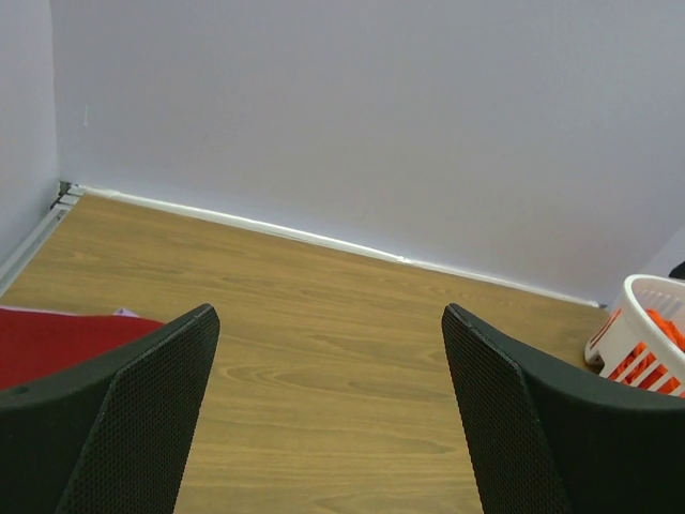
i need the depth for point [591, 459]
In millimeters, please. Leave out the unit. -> 61
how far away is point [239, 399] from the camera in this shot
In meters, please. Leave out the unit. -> 0.462
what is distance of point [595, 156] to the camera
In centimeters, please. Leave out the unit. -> 77.4
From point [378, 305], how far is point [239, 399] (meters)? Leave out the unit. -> 0.295
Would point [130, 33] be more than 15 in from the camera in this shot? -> Yes
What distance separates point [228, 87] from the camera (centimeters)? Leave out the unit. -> 63.2
